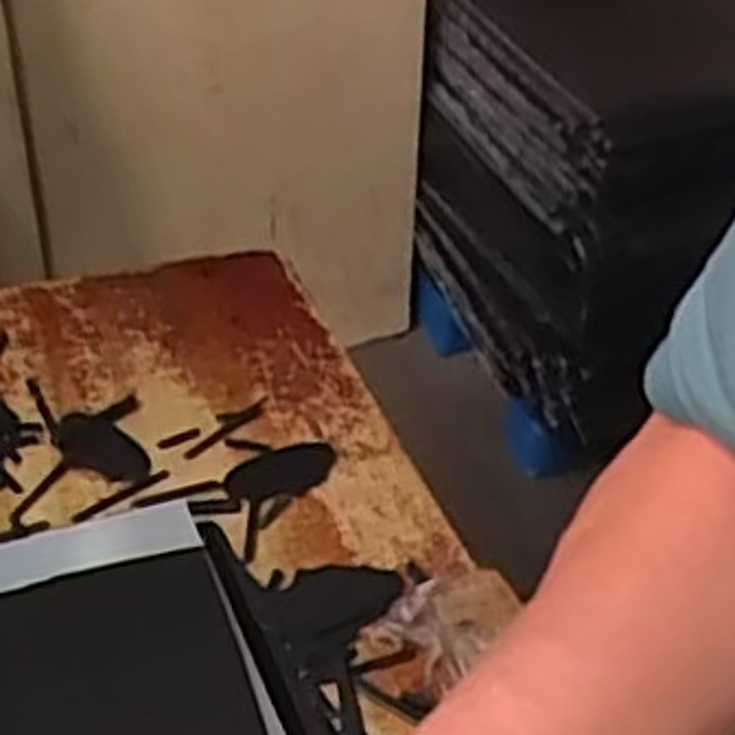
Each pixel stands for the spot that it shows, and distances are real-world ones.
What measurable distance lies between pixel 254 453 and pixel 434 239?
1.308 m

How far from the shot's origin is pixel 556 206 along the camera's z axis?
1520mm

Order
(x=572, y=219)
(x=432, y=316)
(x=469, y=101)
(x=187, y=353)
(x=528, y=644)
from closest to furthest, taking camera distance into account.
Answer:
(x=528, y=644) < (x=187, y=353) < (x=572, y=219) < (x=469, y=101) < (x=432, y=316)

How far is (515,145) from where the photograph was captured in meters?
1.594

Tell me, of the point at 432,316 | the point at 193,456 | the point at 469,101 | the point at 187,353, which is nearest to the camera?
the point at 193,456

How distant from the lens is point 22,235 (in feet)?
5.526

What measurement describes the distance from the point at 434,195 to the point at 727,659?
1.500 m

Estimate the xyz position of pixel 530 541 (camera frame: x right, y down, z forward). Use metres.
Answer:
(0.248, 0.264, 1.907)

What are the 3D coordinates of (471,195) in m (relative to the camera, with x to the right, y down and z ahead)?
(0.144, -0.239, 1.710)

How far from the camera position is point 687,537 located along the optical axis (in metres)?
0.382

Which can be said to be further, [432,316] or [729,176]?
[432,316]

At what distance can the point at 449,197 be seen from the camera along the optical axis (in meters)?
1.768

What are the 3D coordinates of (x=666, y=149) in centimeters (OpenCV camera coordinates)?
(36.4, -26.6, 151.3)

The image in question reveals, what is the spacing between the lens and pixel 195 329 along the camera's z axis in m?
0.655

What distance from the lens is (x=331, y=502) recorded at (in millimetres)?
564

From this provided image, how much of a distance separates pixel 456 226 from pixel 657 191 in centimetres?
33.5

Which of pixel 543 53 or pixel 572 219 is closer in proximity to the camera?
pixel 572 219

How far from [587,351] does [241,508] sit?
43.68 inches

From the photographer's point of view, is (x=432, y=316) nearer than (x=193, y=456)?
No

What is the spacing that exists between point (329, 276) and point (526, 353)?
434mm

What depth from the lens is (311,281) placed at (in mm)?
1950

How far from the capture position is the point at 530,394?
5.496 feet

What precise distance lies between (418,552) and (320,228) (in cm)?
136.5
